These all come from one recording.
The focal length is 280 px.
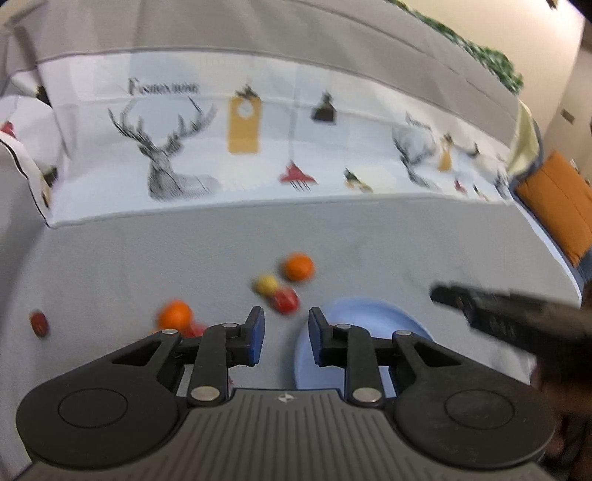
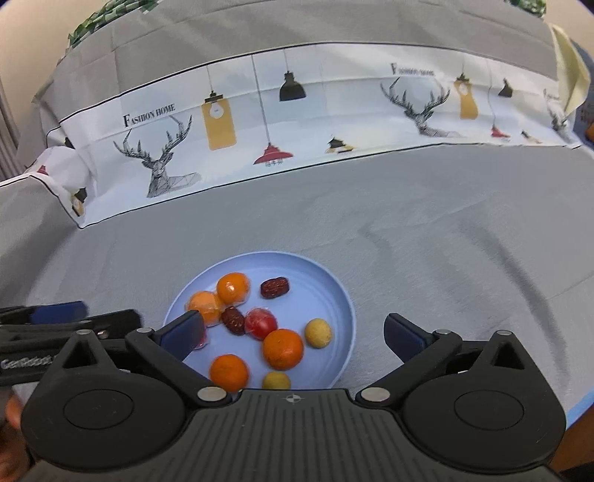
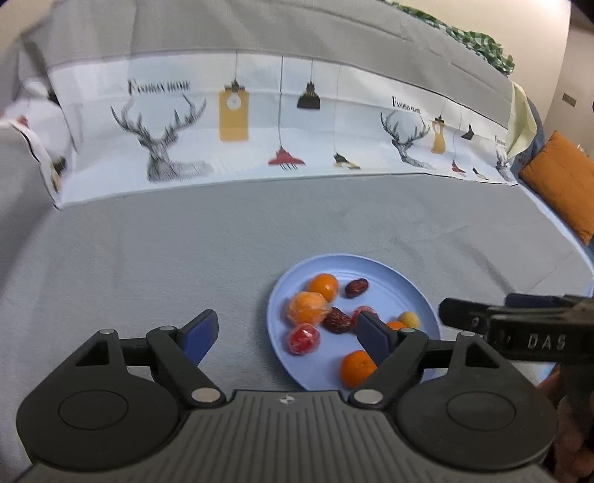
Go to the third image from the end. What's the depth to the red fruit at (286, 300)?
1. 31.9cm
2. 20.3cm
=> 1. 31.9cm
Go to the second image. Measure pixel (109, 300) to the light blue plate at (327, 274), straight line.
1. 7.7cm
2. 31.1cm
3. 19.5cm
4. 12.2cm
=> 2. 31.1cm
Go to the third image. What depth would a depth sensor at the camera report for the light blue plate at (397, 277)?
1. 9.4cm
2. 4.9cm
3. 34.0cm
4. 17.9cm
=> 3. 34.0cm
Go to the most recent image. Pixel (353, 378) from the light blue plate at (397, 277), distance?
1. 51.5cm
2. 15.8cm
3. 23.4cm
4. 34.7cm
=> 2. 15.8cm
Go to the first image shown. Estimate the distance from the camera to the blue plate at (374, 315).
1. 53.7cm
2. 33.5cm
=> 2. 33.5cm
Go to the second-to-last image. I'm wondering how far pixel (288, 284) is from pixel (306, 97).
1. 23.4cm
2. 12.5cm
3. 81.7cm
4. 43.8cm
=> 4. 43.8cm
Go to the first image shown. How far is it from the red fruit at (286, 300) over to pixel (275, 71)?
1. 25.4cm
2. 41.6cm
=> 2. 41.6cm
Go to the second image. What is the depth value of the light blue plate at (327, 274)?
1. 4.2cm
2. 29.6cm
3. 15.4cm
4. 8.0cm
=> 2. 29.6cm
